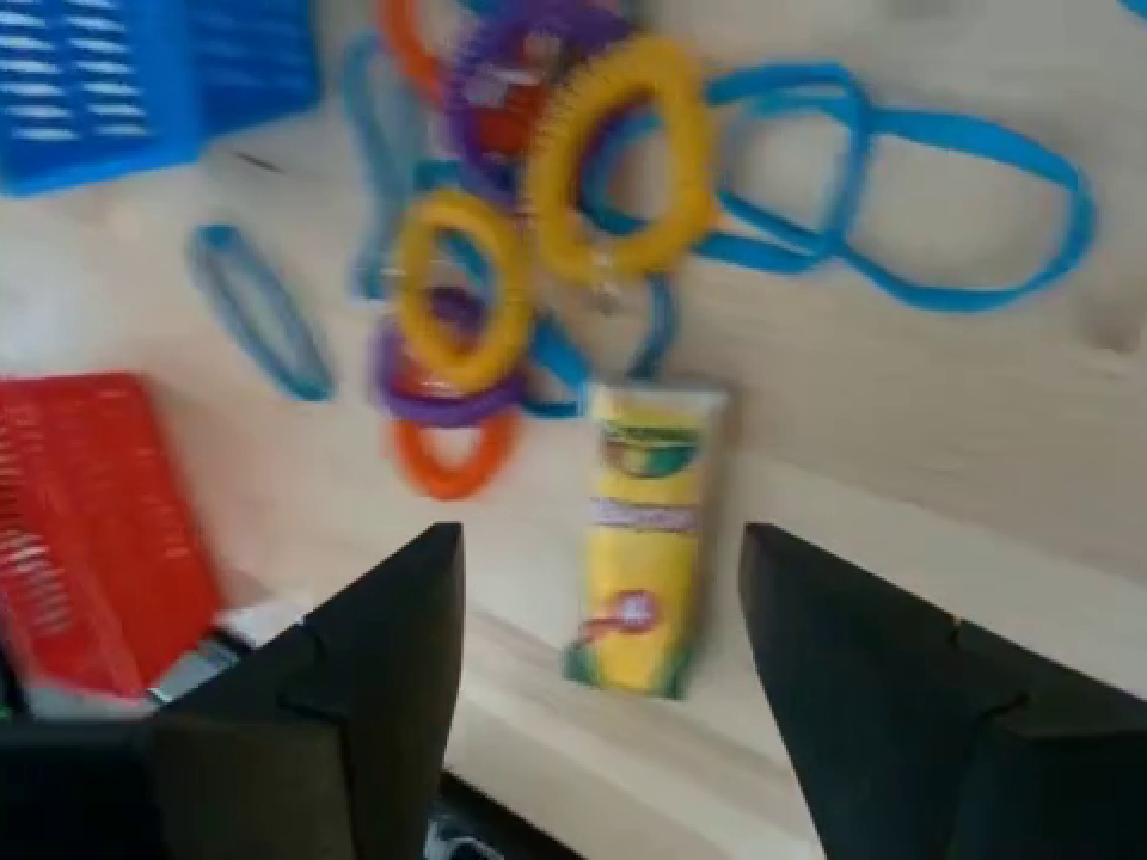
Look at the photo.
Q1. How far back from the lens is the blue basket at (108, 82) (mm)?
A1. Depth: 269 mm.

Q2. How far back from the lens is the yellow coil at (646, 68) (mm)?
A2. Depth: 170 mm.

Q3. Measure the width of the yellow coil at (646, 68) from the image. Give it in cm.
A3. Just about 4.5 cm.

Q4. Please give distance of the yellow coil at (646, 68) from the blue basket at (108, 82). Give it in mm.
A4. approx 204 mm

